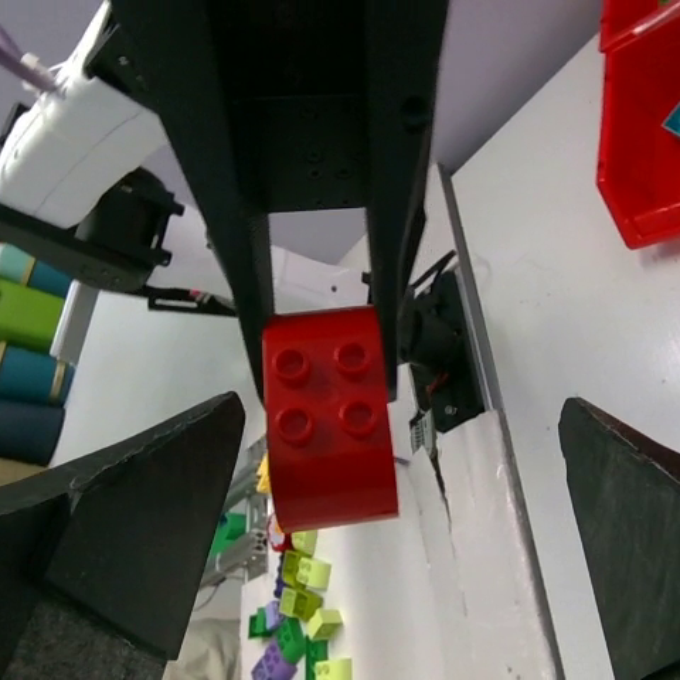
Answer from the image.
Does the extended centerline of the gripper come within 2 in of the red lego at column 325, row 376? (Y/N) Y
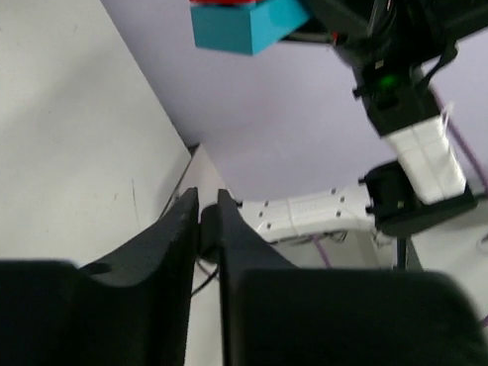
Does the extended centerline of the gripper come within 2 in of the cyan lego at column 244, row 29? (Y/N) Y
